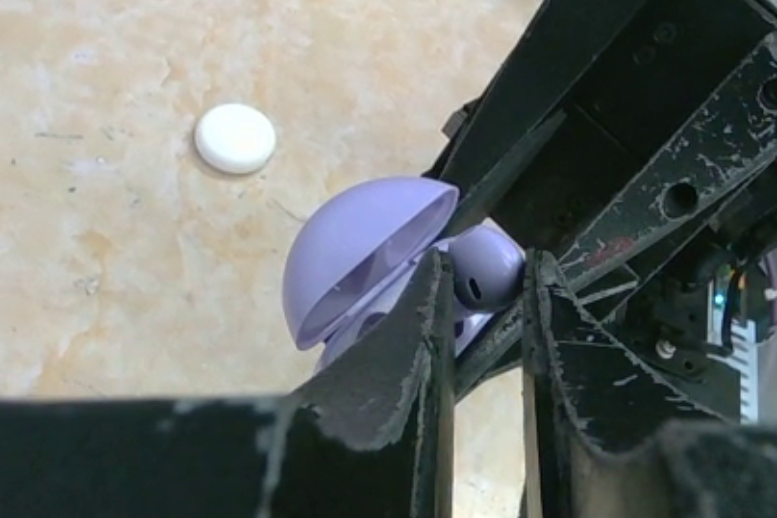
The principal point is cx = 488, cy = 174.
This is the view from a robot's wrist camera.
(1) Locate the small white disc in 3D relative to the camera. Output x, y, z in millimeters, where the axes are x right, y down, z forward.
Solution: (-160, -24, 471)
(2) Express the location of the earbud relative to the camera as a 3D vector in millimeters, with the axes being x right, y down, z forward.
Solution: (0, 17, 144)
